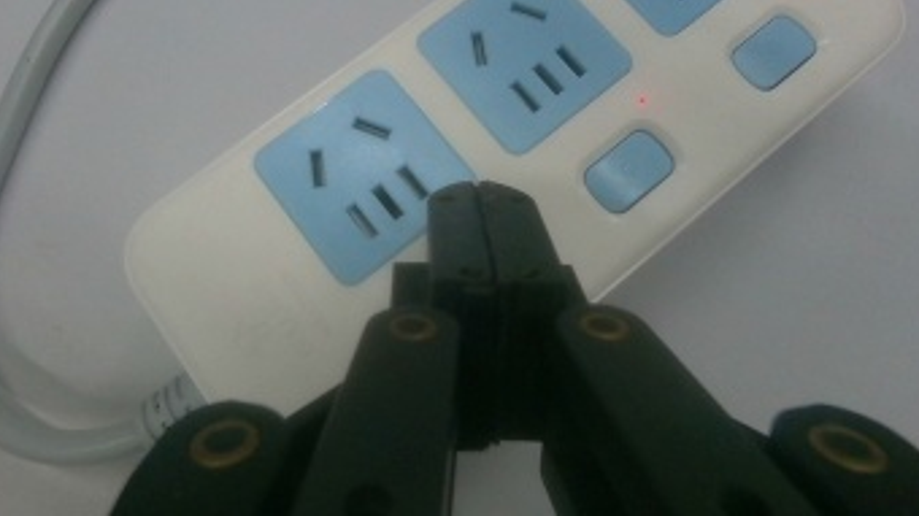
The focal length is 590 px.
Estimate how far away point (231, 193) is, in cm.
11.7
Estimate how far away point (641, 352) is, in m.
0.066
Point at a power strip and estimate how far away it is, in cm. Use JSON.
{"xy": [617, 66], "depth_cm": 12.2}
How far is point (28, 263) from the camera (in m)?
0.144
